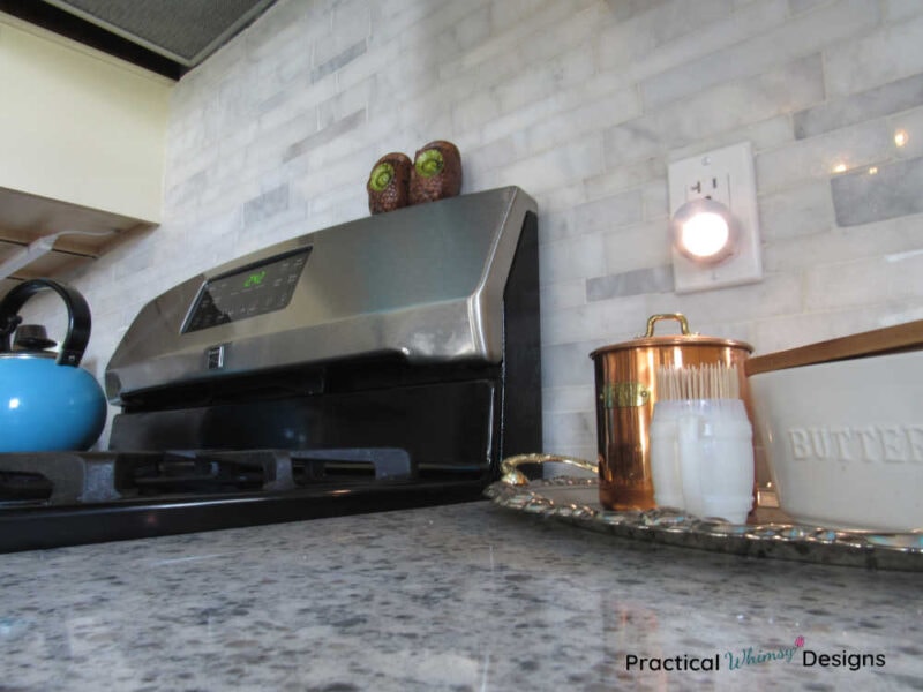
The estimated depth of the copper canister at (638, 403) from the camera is 64.0 cm.
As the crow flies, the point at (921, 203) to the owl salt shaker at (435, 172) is 51.3 cm.
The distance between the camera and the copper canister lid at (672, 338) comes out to 63.8 cm.
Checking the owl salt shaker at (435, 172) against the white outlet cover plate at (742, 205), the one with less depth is the white outlet cover plate.
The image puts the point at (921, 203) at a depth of 72.5 cm.
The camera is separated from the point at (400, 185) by 105.6 cm.
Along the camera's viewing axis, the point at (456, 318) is 85.3 cm out.
